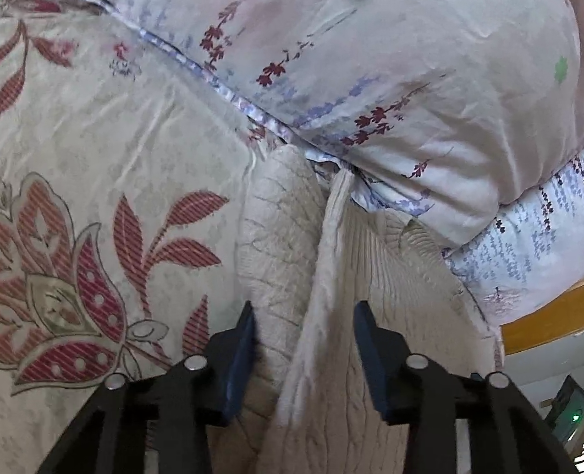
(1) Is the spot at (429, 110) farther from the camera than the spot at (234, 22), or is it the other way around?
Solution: The spot at (429, 110).
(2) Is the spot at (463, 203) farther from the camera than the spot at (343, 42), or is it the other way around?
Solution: The spot at (463, 203).
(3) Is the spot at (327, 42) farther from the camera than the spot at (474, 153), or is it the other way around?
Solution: The spot at (474, 153).
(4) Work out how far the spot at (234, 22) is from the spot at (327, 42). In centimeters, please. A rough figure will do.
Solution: Best guess: 5 cm.
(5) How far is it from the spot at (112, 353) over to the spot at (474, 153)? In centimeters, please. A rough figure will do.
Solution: Close to 24 cm.
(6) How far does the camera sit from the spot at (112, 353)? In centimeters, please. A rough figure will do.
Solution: It's roughly 8 cm from the lens.
